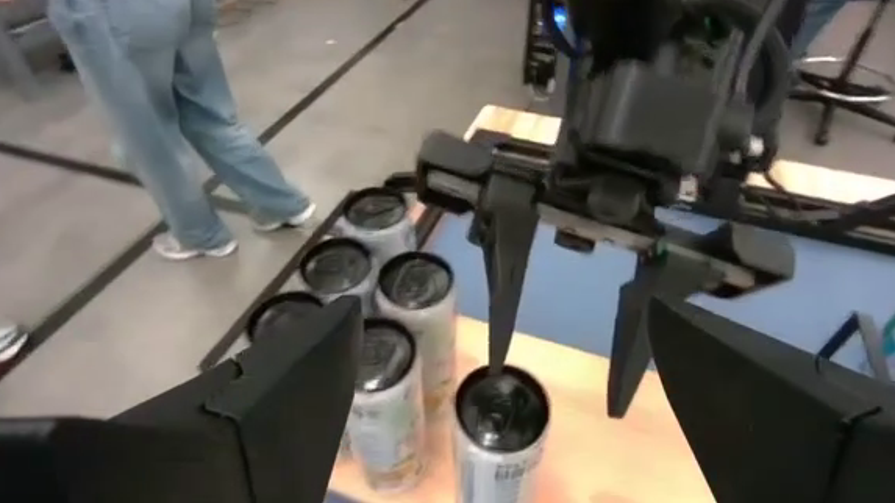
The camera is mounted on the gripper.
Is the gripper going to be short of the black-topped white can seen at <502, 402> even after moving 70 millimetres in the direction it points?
Yes
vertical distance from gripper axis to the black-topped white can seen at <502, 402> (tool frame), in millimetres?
It's 144 millimetres down.
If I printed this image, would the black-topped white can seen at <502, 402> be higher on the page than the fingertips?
No.
